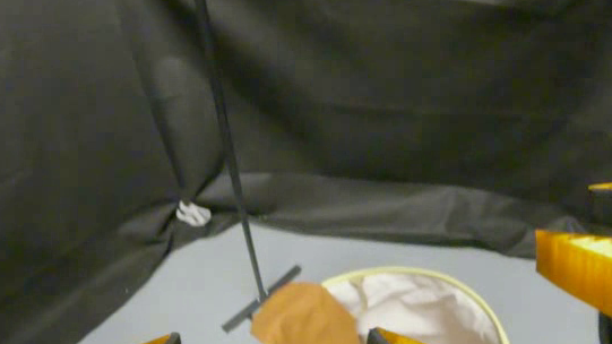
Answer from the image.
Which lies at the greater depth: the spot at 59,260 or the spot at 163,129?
the spot at 163,129
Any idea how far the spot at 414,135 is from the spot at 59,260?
41.1 inches
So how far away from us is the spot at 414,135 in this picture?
36.2 inches
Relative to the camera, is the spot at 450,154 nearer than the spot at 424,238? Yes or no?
yes
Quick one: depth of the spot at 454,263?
40.4 inches
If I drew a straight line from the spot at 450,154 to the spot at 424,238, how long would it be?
12.6 inches
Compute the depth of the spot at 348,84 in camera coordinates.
33.8 inches
